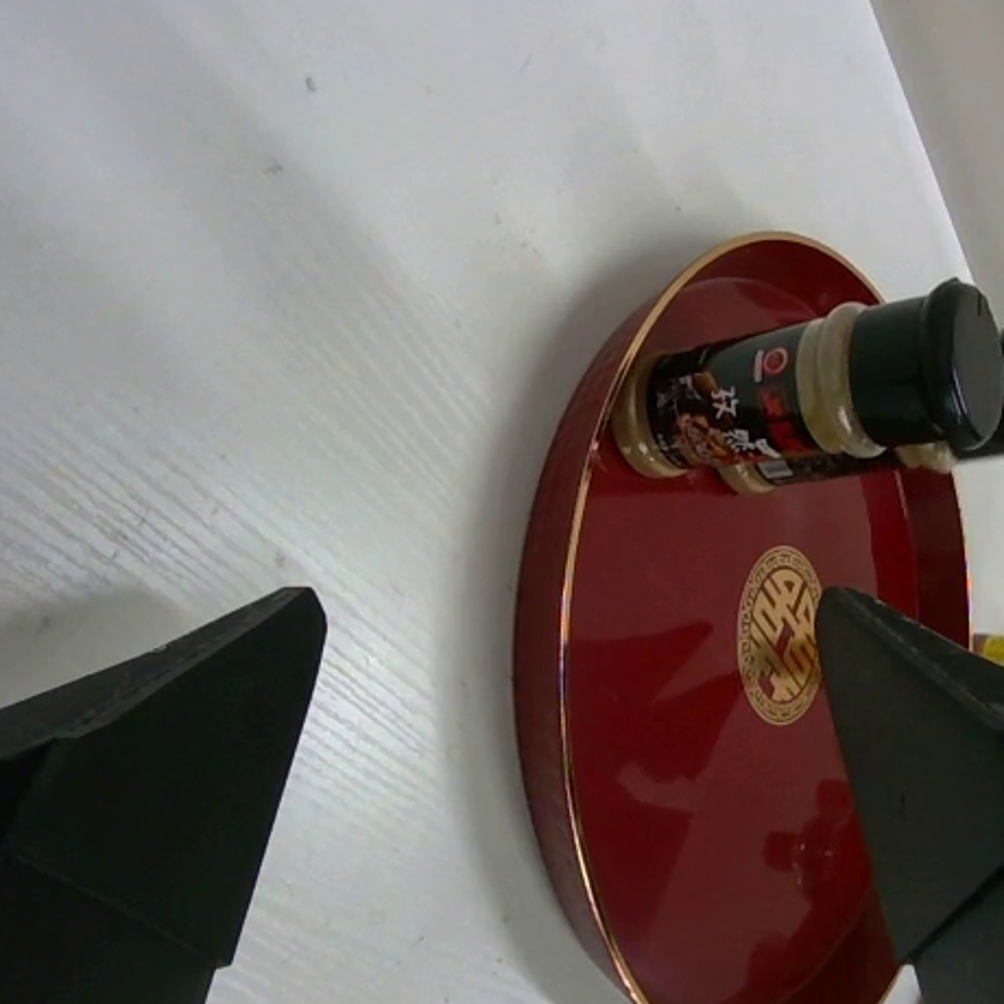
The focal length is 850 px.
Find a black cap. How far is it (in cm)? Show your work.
Pixel: (926, 352)
Edges: (926, 295), (926, 441)
Size in pixels = 441 − 295 = 146 px
True size ≈ 3.5 cm
Distance = focal length × true size ÷ size in pixels = 850 × 3.5 ÷ 146 = 20.4 cm
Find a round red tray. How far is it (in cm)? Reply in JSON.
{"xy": [688, 793], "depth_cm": 28.5}
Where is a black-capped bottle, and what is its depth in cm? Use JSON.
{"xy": [858, 380], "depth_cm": 21.0}
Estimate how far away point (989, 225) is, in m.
0.554
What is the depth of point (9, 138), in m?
0.150
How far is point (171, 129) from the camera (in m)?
0.171
